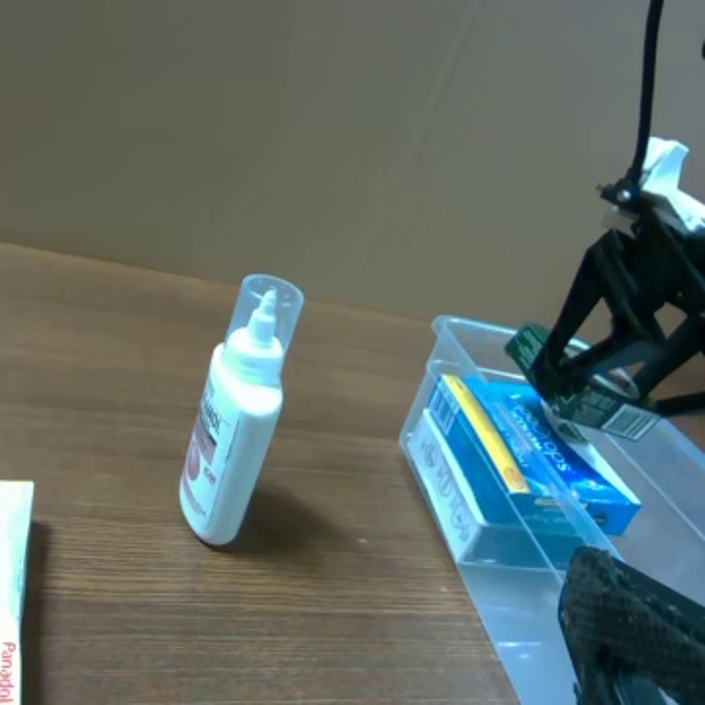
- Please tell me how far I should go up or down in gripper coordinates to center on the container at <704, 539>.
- Down by 173 mm.
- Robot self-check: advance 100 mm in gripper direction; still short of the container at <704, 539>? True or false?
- True.
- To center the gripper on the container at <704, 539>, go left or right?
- Right.
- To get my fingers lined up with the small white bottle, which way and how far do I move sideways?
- Left by 7 mm.
